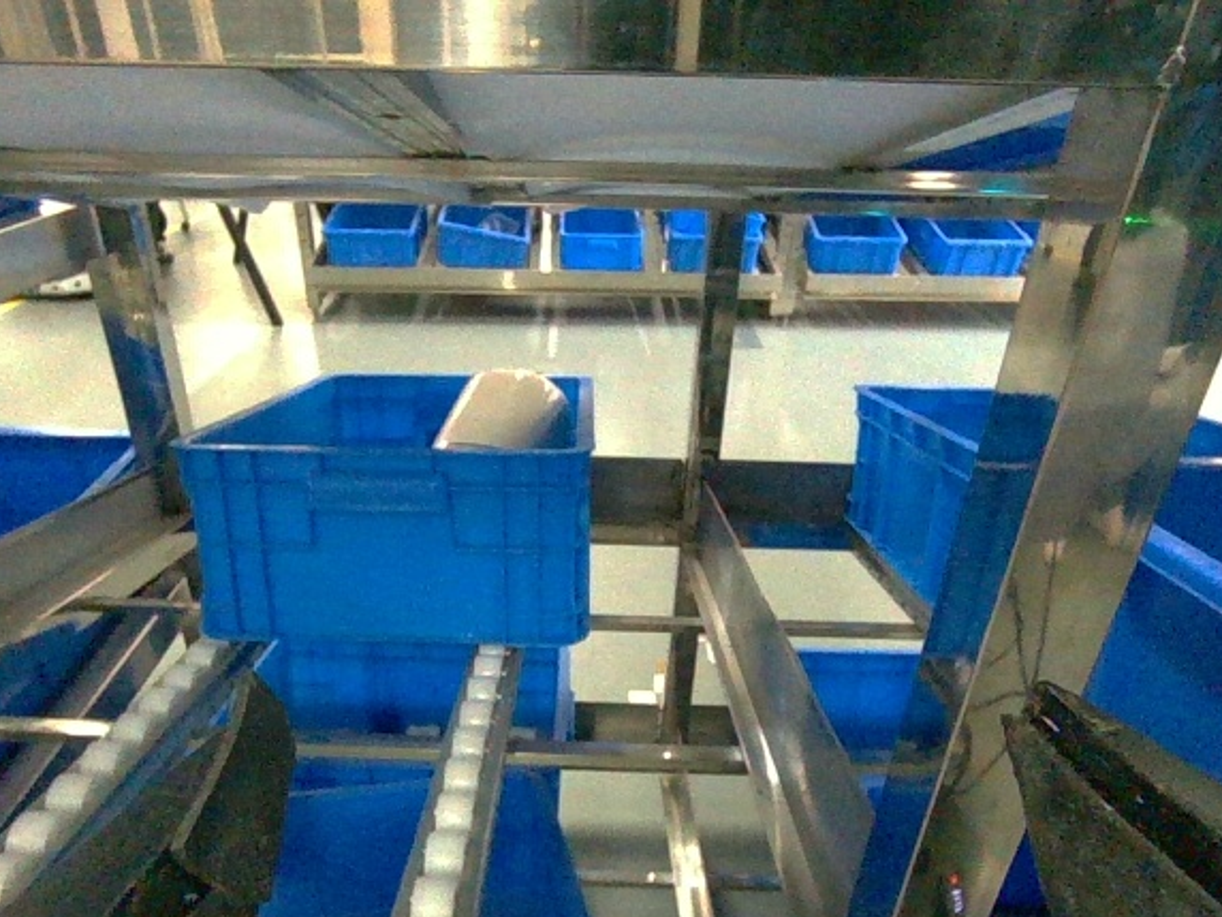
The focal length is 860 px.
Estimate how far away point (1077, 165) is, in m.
0.217
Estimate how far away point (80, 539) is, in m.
0.891
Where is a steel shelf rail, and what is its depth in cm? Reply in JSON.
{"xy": [1133, 236], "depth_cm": 20.6}
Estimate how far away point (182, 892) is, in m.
0.075
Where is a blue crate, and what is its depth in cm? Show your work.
Pixel: (340, 529)
Opposite edges: (192, 505), (589, 512)
Size in pixels = sqrt((589 - 192)**2 + (512 - 505)**2) = 397 px
Actual size ~ 30.4 cm
Distance from the camera = focal length * actual size / size in pixels = 860 * 30.4 / 397 = 65.9 cm
